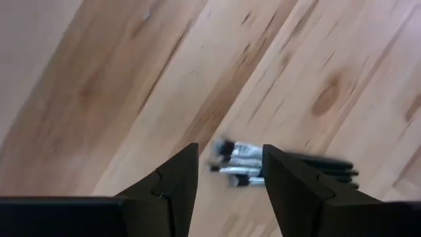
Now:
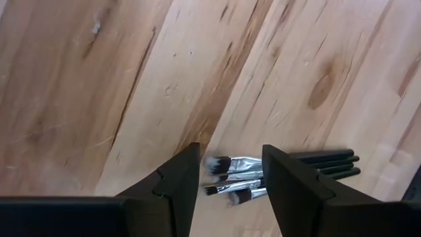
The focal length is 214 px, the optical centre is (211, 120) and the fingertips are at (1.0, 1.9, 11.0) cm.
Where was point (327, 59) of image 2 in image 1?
[333, 73]
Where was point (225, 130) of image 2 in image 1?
[234, 117]
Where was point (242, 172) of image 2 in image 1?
[243, 159]
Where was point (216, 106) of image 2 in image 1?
[229, 96]
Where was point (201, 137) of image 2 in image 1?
[212, 120]
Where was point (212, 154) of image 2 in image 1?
[220, 136]
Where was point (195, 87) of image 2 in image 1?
[214, 76]
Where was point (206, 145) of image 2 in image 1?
[216, 128]
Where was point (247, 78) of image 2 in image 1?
[258, 76]
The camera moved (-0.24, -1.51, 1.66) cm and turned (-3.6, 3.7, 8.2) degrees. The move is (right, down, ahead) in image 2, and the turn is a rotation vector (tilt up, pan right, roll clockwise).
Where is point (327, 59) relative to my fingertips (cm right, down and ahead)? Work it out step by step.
Same point in image 1: (333, 73)
Lens distortion: small
Corrected for the turn = (333, 73) rotated by (3.6, -3.7, -8.2) degrees = (309, 45)
Shift in x = 309 - 327 = -18 px
Pixels from centre = 309 - 211 = 98 px
Depth = (focal length * move right - pixels from centre * move ahead) / shift = (214 * (-0.24) - 98 * 1.66) / (-18) = (-51.36 - 162.68) / (-18) = -214.04 / (-18) = 11.9 cm
Right of the camera = (x - centre x) * depth / focal length = (327 - 211) * 11.9 / 214 = 6.5 cm
Down from the camera = (y - centre y) * depth / focal length = (59 - 120) * 11.9 / 214 = -3.4 cm
Offset = (right, down, depth) - fingertips = (6.5, -3.4, 11.9) - (1.0, 1.9, 11.0) = (5.5, -5.3, 0.9) cm
Between the fingers? no
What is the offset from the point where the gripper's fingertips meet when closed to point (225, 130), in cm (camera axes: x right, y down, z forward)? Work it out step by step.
Same point in image 1: (234, 117)
Lens distortion: small
Corrected for the turn = (234, 117) rotated by (3.6, -3.7, -8.2) degrees = (219, 101)
Shift in y = 101 - 130 = -29 px
Pixels from centre = 101 - 120 = -19 px
Depth = (focal length * move down - pixels from centre * move ahead) / shift = (214 * (-1.51) - (-19) * 1.66) / (-29) = (-323.14 - (-31.54)) / (-29) = -291.6 / (-29) = 10.1 cm
Right of the camera = (x - centre x) * depth / focal length = (225 - 211) * 10.1 / 214 = 0.7 cm
Down from the camera = (y - centre y) * depth / focal length = (130 - 120) * 10.1 / 214 = 0.5 cm
Offset = (right, down, depth) - fingertips = (0.7, 0.5, 10.1) - (1.0, 1.9, 11.0) = (-0.3, -1.4, -0.9) cm
Between the fingers? maybe
